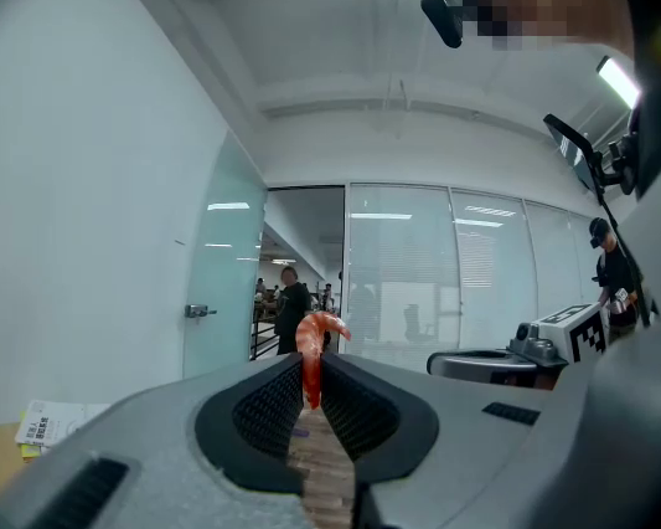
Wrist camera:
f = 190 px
What depth does the camera see the spot at pixel column 262, row 149 at?
Answer:
about 2.1m
How much deeper does the spot at pixel column 316, row 251 sit in the image than the spot at pixel column 226, row 253?
Answer:
about 2.1m
Camera distance of the spot at pixel column 170, row 287?
Answer:
about 0.8m
